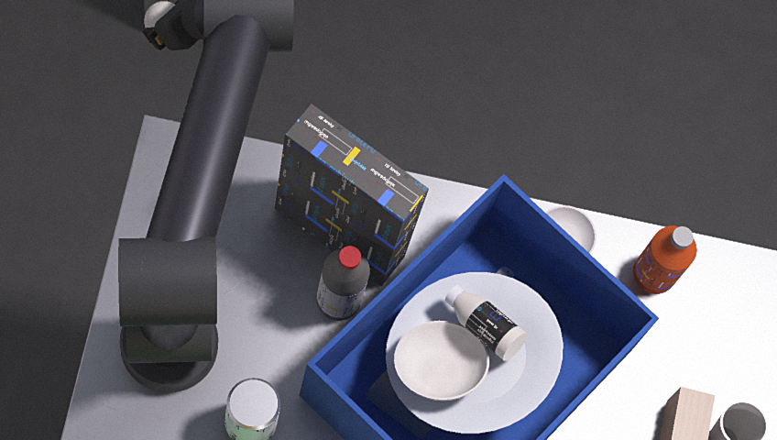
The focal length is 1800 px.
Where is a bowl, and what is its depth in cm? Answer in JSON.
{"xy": [441, 360], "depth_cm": 254.1}
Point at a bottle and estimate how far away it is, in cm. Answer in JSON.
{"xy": [486, 323], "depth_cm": 249.2}
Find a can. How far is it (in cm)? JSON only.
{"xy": [252, 410], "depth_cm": 247.4}
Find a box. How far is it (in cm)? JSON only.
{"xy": [347, 192], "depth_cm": 245.3}
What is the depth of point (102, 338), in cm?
259.8
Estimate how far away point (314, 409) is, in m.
2.59
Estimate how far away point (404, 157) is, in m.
3.70
